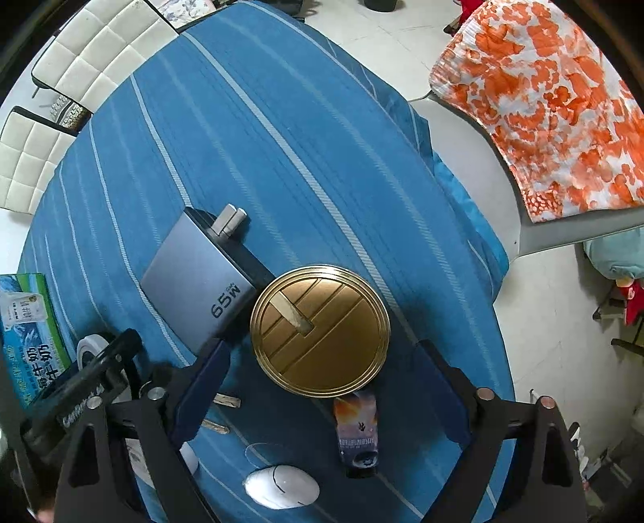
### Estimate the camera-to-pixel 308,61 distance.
Looks like 12.1 centimeters.

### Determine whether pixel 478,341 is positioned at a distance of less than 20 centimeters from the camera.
Yes

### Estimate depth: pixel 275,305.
About 10.6 centimeters from the camera.

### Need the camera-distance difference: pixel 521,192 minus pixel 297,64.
22.6 centimeters farther.

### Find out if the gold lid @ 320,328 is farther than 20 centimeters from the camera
No

